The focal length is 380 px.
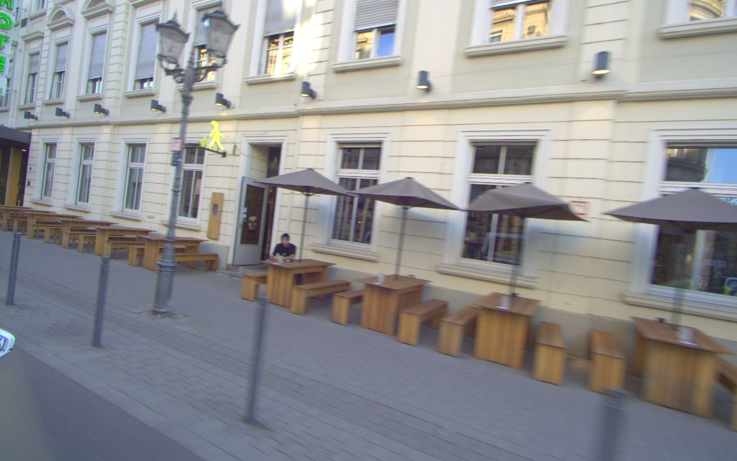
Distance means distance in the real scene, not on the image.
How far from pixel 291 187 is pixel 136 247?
19.5 ft

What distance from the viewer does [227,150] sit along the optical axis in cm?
1023

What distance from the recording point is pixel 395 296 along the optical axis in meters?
5.91

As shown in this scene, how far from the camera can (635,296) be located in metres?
5.65

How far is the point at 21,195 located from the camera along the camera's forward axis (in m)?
18.0

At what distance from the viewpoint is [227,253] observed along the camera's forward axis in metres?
9.99

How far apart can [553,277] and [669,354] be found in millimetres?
2052

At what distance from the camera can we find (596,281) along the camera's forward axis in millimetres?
5989

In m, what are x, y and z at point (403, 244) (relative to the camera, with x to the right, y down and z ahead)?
(0.64, 0.07, 7.28)

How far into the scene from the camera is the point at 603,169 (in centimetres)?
587

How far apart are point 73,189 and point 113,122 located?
3.33 meters

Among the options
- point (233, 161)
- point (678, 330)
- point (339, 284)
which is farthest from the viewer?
point (233, 161)

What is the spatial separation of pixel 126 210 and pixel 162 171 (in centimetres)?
249

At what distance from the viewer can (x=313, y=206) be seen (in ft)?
28.3

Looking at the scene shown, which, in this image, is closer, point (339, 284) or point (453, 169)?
point (453, 169)

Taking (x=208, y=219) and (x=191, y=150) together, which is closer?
(x=208, y=219)

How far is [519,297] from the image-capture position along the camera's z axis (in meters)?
6.15

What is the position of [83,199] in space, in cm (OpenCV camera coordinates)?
(-1092, -149, 1440)

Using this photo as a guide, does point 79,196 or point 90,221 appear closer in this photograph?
point 90,221

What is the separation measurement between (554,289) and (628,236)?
132cm

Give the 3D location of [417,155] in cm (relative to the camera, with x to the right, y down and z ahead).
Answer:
(92, -160, 741)

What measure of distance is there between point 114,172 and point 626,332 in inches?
591

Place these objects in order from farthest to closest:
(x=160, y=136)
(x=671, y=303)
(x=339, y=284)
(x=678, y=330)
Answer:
(x=160, y=136), (x=339, y=284), (x=671, y=303), (x=678, y=330)
